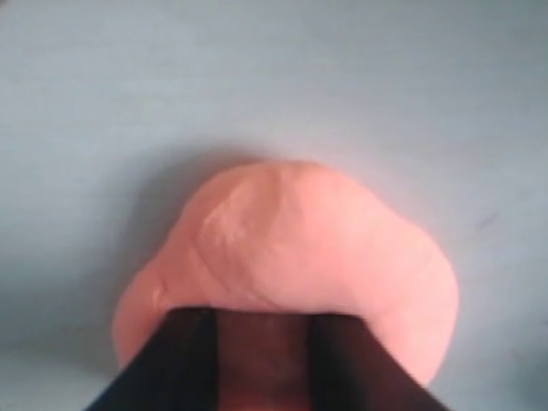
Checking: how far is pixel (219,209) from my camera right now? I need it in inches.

The camera is 4.4 in from pixel (219,209).

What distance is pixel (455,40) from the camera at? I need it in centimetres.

The camera is 10.7 cm from pixel (455,40).

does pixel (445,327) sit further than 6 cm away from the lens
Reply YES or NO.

YES

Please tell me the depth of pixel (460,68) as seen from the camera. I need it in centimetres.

Depth: 10.9 cm.

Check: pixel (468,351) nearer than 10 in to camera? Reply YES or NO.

YES

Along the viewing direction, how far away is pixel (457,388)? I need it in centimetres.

The depth is 13.9 cm.

